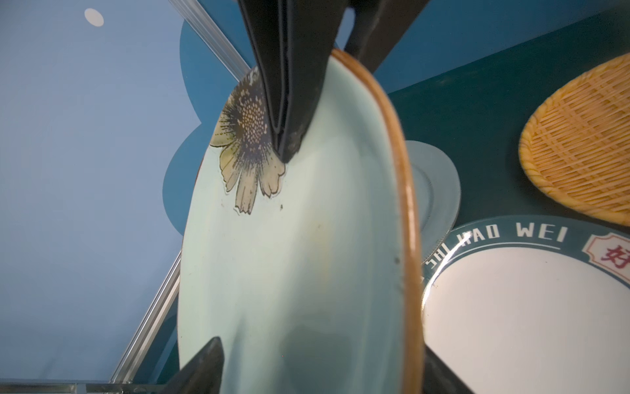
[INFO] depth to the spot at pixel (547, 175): 22 cm
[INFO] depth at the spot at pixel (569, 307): 17 cm
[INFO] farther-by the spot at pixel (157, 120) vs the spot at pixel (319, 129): 37 cm
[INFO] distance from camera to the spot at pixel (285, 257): 11 cm
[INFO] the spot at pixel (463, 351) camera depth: 20 cm
